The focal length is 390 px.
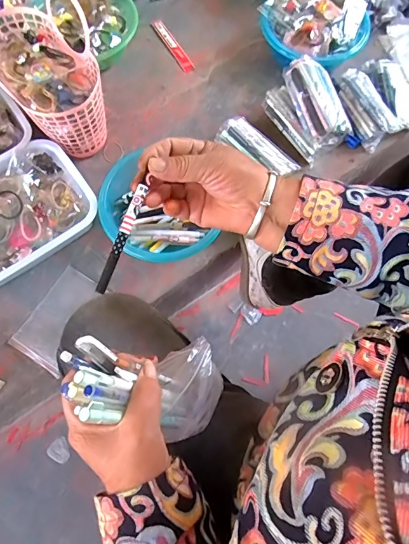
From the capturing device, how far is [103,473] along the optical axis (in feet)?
0.929

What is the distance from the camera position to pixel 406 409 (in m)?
0.159

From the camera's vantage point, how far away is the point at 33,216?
0.677 meters

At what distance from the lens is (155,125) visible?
82.7cm

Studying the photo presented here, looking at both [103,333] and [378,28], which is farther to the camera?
[378,28]

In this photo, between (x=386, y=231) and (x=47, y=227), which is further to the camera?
(x=47, y=227)

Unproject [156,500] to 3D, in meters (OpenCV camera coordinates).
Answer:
(-0.035, 0.165, 0.278)

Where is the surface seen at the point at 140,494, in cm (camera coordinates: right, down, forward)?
(-4.6, 16.0, 27.7)

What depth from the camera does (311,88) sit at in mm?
747

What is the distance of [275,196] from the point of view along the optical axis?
0.332 m

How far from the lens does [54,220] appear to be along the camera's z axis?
0.678 metres

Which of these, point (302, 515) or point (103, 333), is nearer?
point (302, 515)

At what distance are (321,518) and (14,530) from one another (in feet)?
2.539

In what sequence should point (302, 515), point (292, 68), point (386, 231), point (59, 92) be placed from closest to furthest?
point (302, 515) → point (386, 231) → point (59, 92) → point (292, 68)

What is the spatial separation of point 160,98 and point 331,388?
30.22 inches

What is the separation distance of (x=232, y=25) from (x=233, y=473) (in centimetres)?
96.6

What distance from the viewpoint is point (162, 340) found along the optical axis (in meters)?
0.416

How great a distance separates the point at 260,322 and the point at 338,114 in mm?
459

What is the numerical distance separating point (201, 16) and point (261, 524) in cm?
106.1

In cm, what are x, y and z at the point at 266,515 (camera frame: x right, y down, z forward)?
(3.5, 13.9, 21.9)

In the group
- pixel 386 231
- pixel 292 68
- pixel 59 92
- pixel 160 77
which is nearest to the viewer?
pixel 386 231

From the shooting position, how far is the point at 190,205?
37.0 centimetres

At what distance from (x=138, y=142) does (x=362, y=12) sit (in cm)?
56.3
